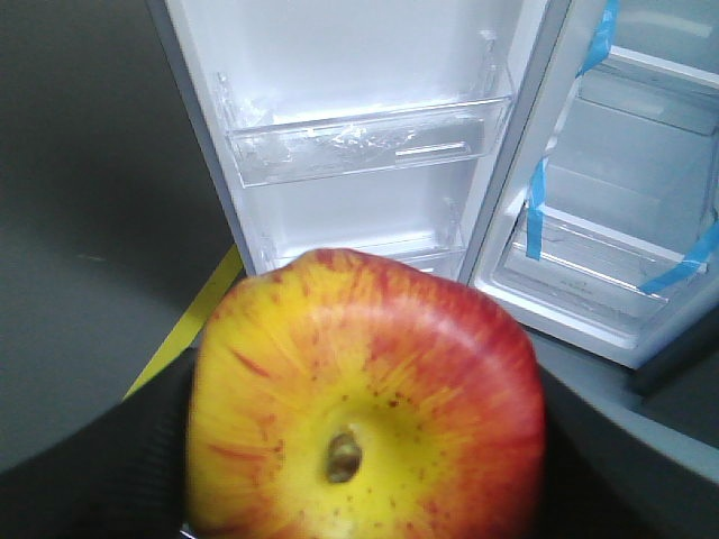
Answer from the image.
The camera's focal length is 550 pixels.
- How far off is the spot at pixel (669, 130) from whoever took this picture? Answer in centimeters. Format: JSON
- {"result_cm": 111.6}
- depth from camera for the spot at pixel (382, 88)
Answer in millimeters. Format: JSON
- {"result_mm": 596}
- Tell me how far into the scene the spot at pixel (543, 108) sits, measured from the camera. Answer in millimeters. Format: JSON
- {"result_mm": 722}
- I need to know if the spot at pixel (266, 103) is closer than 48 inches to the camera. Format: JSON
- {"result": true}
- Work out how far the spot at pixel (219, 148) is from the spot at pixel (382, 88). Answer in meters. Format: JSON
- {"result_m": 0.185}
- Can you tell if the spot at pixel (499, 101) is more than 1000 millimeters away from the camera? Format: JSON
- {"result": false}
